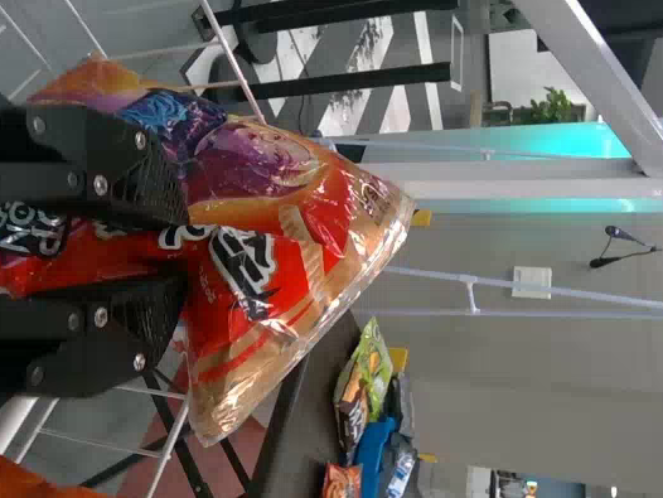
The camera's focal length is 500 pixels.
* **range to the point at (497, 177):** 259 mm
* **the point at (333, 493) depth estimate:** 1052 mm
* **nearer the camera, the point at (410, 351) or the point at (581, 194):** the point at (581, 194)
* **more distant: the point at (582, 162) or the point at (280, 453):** the point at (280, 453)
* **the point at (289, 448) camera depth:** 945 mm
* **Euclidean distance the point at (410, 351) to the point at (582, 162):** 1378 mm
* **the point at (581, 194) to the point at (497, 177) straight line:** 44 mm
